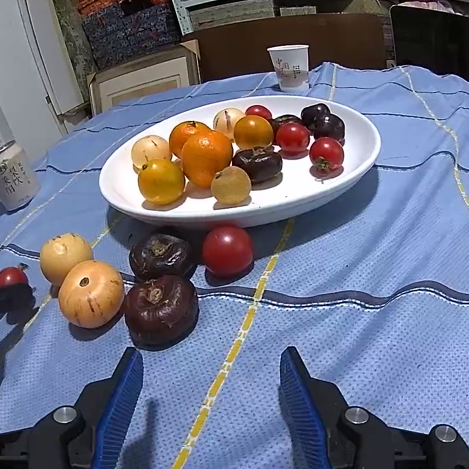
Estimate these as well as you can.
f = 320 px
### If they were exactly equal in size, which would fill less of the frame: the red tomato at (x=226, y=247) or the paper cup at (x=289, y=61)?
The paper cup.

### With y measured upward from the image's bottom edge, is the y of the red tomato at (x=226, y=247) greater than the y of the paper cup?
No.

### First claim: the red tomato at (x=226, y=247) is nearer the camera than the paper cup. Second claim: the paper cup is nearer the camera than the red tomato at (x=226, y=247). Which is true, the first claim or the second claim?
The first claim.

